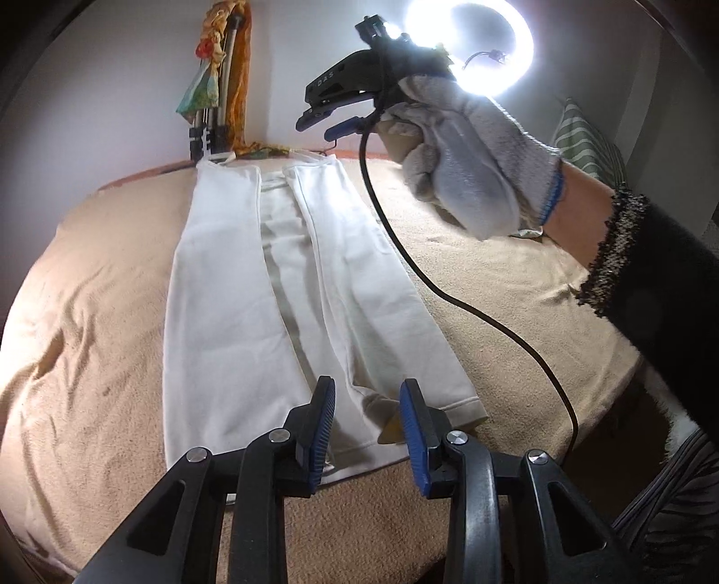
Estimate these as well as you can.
Tell me how far it is between the spot at x=501, y=319 and the white camisole at x=252, y=287. Reply in plain English. Answer: The real-world distance between the spot at x=501, y=319 and the white camisole at x=252, y=287 is approximately 23.2 centimetres.
At what distance from the camera does the white camisole at x=252, y=287 appear? Reply in plain English. Answer: From where the picture was taken, the white camisole at x=252, y=287 is about 21.1 centimetres away.
what depth is the spot at x=314, y=220 at
Reply in plain English. Answer: From where the picture was taken, the spot at x=314, y=220 is about 28.6 centimetres away.
